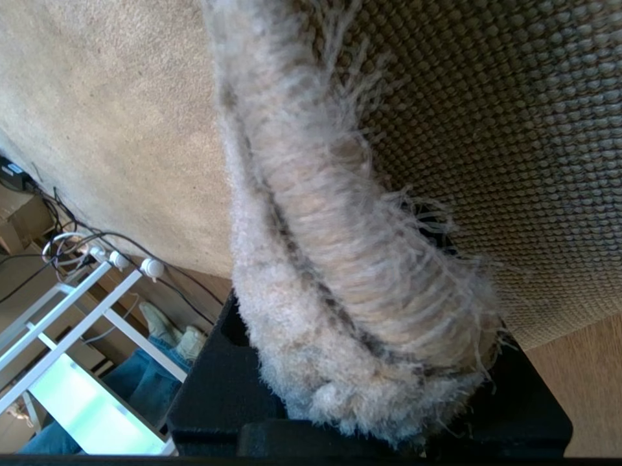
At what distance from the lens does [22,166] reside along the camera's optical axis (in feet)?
3.38

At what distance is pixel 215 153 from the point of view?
0.46 meters

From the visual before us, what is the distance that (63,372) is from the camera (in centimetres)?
119.6

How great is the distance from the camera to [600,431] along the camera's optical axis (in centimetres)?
41.0

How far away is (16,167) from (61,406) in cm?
68.4

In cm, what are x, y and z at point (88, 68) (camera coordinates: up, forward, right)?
(18.5, 47.0, -25.0)

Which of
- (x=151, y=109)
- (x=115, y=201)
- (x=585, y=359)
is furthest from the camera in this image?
(x=115, y=201)

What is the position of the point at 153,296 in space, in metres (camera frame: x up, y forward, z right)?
(-0.210, 1.369, -0.518)

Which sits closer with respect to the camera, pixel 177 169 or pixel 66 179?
pixel 177 169

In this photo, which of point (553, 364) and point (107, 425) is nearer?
point (553, 364)

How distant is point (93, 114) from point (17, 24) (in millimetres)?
123

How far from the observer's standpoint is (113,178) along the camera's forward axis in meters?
0.70

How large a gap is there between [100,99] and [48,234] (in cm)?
106.3

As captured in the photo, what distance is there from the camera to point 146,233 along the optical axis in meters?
0.82

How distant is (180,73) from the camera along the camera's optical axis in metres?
0.38

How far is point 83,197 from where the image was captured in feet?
2.99

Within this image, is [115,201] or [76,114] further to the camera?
[115,201]

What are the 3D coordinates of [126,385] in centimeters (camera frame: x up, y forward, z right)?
(-47.4, 128.5, -57.4)

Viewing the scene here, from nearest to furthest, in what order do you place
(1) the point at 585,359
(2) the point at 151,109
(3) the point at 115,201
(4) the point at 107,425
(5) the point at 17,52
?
(1) the point at 585,359
(2) the point at 151,109
(5) the point at 17,52
(3) the point at 115,201
(4) the point at 107,425

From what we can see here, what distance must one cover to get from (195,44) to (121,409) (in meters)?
1.04

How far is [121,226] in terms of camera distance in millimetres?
893

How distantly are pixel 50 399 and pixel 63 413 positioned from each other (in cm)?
7.3

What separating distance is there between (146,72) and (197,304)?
0.73 meters
